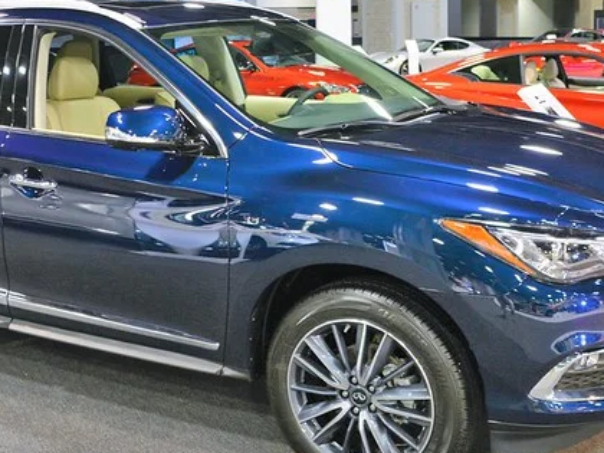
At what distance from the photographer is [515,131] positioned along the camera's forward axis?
3.88m

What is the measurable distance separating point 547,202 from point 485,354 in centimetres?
52

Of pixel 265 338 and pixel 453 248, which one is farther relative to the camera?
pixel 265 338

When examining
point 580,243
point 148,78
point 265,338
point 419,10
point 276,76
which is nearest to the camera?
point 580,243

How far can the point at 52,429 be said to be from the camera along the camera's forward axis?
397cm

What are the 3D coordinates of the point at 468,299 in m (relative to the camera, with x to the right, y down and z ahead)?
(0.51, 0.23, 3.01)

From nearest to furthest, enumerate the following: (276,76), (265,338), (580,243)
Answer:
(580,243) → (265,338) → (276,76)

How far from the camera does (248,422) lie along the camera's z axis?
402 cm

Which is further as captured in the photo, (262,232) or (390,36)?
(390,36)

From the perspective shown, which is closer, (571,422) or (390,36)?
(571,422)

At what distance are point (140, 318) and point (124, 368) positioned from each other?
962mm

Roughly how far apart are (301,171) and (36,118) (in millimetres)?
1344

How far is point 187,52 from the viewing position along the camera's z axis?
3.99 metres

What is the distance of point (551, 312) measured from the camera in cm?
296

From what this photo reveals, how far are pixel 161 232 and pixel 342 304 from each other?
766 mm

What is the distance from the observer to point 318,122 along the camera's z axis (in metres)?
3.76

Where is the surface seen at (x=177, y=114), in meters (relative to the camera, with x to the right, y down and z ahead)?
(-0.46, -0.41, 3.51)

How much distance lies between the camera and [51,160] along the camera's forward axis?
3830mm

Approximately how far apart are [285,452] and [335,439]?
354 millimetres

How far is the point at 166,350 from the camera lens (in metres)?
3.72

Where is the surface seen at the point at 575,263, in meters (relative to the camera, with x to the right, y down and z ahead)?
(0.84, 0.11, 3.00)

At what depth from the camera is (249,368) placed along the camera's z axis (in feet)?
11.7

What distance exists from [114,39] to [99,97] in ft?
2.02
